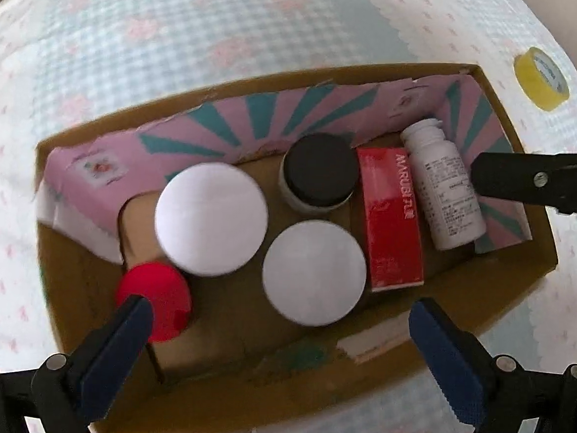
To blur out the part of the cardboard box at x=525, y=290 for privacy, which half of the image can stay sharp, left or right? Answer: left
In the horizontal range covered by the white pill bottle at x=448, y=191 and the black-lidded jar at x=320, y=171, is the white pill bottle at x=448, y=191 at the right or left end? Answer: right
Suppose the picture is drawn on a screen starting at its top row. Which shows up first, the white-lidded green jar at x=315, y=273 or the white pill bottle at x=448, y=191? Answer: the white pill bottle
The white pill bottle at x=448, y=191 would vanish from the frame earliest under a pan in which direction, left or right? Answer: left
